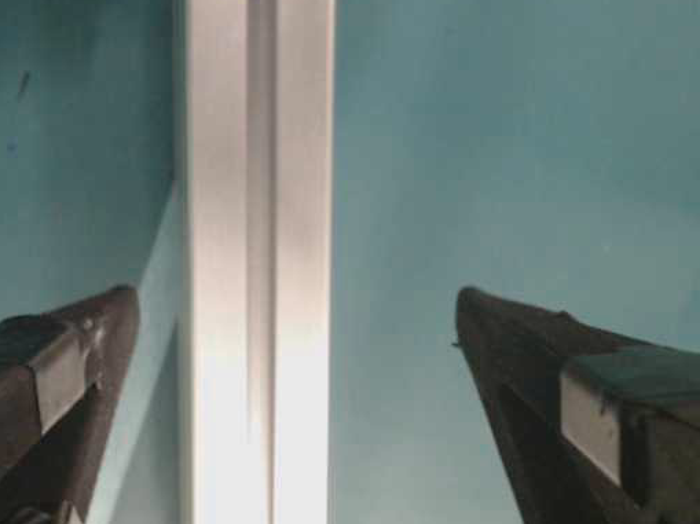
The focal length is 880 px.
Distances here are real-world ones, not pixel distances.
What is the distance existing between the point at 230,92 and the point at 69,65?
2.37 inches

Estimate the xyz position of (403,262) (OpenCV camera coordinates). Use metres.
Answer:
(0.016, 0.000, 0.256)

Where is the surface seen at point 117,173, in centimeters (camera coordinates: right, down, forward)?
(-6.2, -2.4, 23.2)

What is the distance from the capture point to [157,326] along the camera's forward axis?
0.797ft

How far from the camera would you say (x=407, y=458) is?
269mm

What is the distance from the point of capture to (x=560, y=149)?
262 millimetres

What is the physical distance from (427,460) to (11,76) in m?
0.16

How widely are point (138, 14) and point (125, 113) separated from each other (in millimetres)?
26

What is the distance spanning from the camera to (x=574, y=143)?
0.861ft

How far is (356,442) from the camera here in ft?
0.87

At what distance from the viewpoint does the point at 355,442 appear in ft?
0.87

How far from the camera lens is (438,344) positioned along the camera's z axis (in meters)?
0.26

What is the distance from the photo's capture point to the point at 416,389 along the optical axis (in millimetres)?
265

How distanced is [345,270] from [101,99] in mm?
83

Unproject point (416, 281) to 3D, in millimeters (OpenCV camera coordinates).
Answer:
(19, 6, 258)

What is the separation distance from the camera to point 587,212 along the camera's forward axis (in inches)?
10.53

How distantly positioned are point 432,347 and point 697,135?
105 millimetres

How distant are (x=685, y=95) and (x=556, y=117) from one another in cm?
4.4
